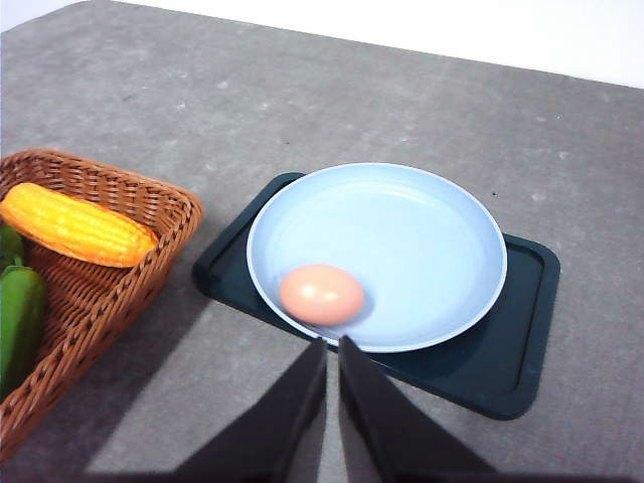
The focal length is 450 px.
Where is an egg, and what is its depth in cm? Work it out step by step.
Location: (323, 293)
Endpoints: (280, 295), (364, 295)
Span in pixels = 364 - 280 = 84 px
True span ≈ 5.8 cm
Depth = focal length * true span / span in pixels = 450 * 5.8 / 84 = 31.1 cm
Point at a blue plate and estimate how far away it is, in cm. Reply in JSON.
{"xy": [423, 243], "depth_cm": 38.0}
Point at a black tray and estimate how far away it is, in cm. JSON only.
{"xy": [524, 341], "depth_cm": 32.2}
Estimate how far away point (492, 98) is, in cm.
57.4
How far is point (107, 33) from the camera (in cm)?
72.7
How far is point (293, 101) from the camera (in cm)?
57.4
